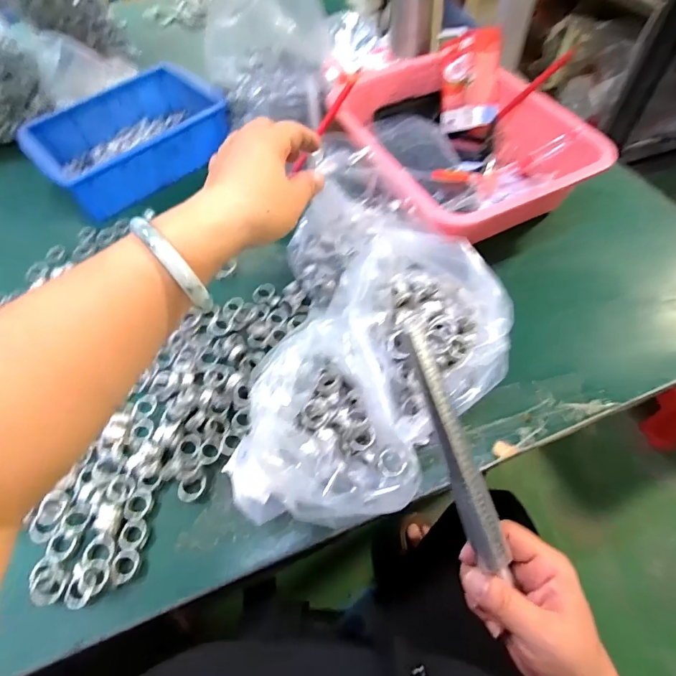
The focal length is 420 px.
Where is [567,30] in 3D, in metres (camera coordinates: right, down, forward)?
(0.877, -1.176, 1.609)

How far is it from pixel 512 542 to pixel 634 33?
180.7 cm

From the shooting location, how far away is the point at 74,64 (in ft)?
2.335

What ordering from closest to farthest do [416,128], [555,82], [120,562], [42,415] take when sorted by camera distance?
[42,415], [120,562], [416,128], [555,82]

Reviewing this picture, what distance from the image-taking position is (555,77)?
1.709 m

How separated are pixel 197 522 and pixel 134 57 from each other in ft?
2.854

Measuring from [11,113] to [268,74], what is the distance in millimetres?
413

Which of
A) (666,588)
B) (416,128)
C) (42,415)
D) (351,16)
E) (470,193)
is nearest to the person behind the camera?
(42,415)

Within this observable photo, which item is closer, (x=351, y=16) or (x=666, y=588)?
(x=351, y=16)

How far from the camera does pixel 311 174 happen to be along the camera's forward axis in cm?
31.6

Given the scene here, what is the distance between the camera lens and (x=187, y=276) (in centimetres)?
23.9

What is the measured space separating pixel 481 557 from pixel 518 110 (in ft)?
1.680

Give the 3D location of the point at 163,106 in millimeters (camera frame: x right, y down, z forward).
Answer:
(-270, -359, 653)

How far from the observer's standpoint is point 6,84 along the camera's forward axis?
0.619 meters

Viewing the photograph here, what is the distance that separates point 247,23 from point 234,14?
0.85 inches

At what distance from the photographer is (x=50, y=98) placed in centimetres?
66.8

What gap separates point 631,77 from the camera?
136.7 cm

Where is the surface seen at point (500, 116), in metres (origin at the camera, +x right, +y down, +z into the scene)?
(0.207, -0.282, 0.536)

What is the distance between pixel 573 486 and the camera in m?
1.038

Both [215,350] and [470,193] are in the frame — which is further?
[470,193]

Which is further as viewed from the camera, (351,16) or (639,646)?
(639,646)

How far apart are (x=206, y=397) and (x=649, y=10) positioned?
178.4 cm

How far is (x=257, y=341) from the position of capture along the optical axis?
0.434m
